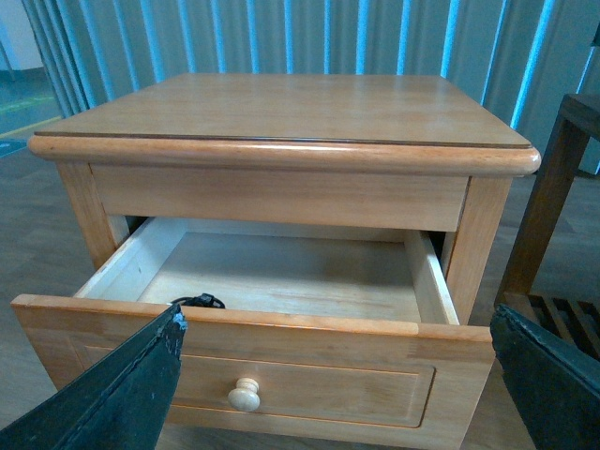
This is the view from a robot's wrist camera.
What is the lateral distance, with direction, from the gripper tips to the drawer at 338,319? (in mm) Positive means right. +20
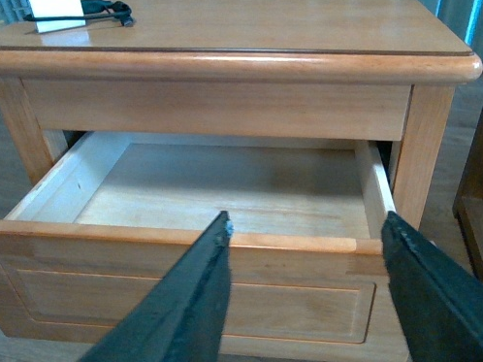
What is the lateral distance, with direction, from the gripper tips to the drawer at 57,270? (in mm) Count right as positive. -171
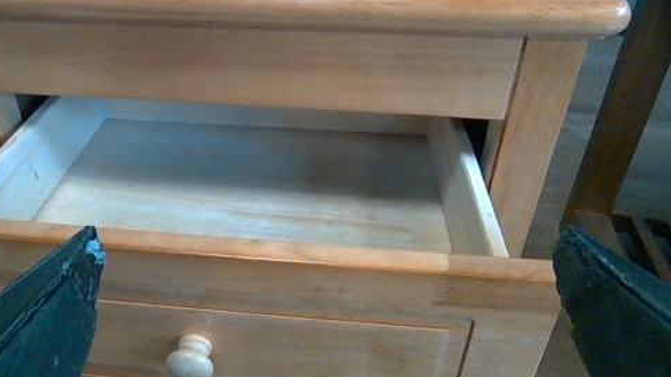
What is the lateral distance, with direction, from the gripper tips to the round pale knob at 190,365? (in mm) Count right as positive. -51
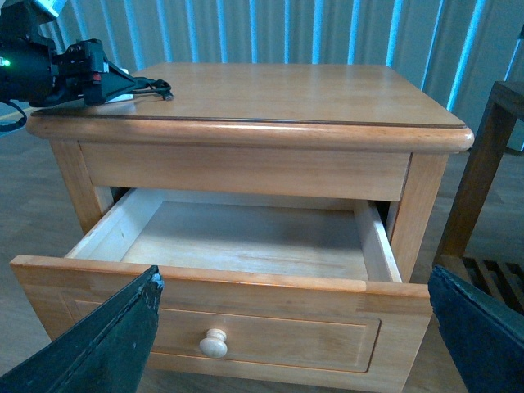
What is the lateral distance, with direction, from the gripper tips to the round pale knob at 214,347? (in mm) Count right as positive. -51
